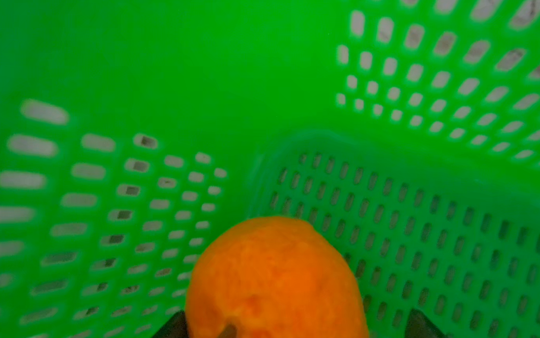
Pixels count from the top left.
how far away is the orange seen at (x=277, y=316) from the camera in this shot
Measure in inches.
3.1 in
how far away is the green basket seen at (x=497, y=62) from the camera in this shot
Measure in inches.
2.6 in
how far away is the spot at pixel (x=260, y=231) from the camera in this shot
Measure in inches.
3.8 in
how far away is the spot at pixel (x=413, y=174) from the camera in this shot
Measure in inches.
4.1 in
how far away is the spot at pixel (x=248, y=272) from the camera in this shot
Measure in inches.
3.4 in
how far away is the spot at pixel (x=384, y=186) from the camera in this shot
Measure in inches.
4.3 in
